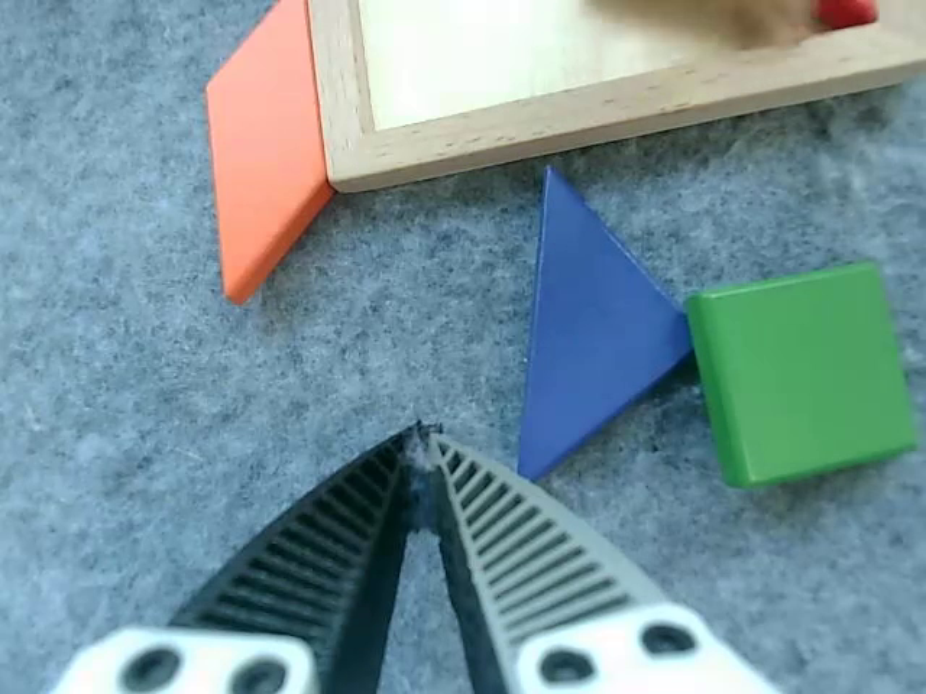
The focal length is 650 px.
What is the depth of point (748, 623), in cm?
12.4
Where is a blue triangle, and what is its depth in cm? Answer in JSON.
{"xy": [595, 340], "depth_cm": 12.5}
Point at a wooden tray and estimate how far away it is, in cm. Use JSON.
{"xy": [578, 129], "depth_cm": 13.3}
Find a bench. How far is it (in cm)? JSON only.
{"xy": [130, 420], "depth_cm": 15.3}
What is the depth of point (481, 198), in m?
0.143
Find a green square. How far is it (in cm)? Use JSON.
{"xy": [803, 367], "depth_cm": 11.3}
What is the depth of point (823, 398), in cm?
11.2
